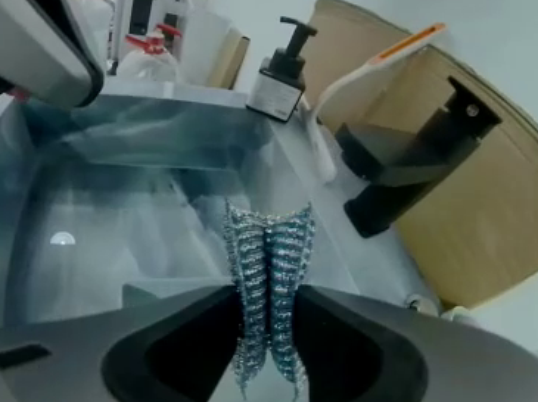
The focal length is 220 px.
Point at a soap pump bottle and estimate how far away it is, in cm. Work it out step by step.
Location: (279, 86)
Edge pixels: (267, 116), (304, 24)
Size in the image = √((304 − 267)² + (116 − 24)²) = 99 px
Physical size ≈ 13.5 cm
Depth = focal length × physical size ÷ size in the image = 220 × 13.5 ÷ 99 = 30.0 cm
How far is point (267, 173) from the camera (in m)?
0.327
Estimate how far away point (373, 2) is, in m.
0.326
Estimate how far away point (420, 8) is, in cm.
25.7
